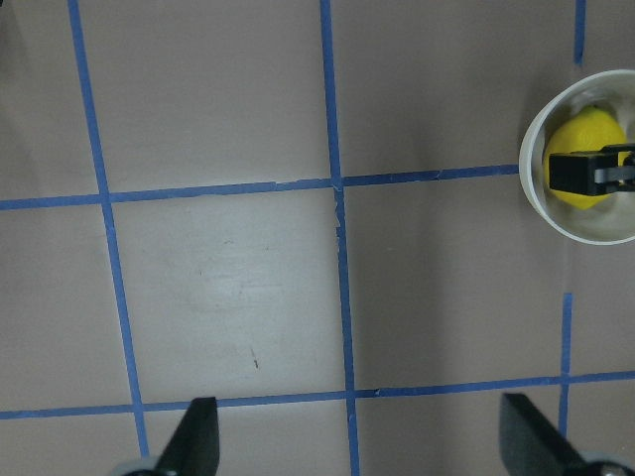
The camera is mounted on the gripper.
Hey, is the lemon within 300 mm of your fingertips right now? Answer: No.
